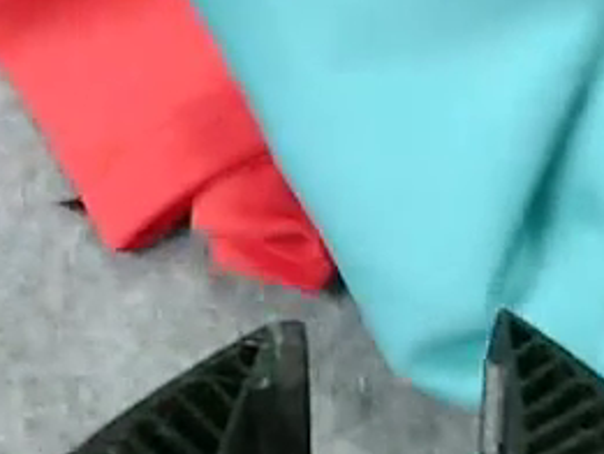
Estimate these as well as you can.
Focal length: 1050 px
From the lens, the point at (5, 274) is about 25.4 centimetres away.
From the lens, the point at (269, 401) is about 12.1 centimetres away.
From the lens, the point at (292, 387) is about 12.3 centimetres away.
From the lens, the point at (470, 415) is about 24.5 centimetres away.
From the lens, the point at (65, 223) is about 25.5 centimetres away.
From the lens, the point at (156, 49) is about 25.2 centimetres away.
